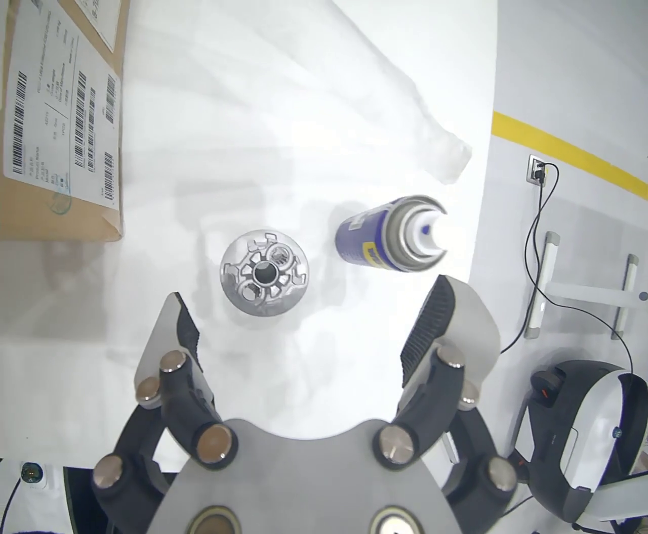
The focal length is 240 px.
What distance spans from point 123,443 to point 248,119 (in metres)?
0.217

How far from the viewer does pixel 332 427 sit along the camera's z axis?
24.5 centimetres

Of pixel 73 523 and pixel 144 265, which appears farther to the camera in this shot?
pixel 73 523

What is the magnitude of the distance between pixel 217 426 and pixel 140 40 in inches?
10.64

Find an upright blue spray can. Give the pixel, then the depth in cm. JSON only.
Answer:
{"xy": [392, 234], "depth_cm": 13.2}

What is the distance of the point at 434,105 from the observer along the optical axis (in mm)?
224

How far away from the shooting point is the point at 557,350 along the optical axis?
3.597 ft

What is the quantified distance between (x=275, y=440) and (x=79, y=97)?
0.691 ft

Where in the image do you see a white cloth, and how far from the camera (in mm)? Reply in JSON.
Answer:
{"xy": [304, 126], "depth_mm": 205}

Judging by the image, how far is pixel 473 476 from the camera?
6.3cm

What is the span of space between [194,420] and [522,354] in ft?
4.621

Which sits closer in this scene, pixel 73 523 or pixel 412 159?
pixel 412 159

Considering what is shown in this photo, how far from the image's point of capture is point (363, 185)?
223mm

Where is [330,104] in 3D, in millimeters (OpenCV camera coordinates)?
(14, -146, 207)

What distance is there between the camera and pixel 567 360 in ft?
3.675

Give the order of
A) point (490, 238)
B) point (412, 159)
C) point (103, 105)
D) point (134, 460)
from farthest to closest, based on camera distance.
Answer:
1. point (490, 238)
2. point (412, 159)
3. point (103, 105)
4. point (134, 460)

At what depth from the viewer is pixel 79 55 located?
126 mm

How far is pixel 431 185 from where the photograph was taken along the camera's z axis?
23.5cm

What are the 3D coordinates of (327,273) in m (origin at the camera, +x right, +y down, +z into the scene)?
(0.011, 0.004, 0.226)
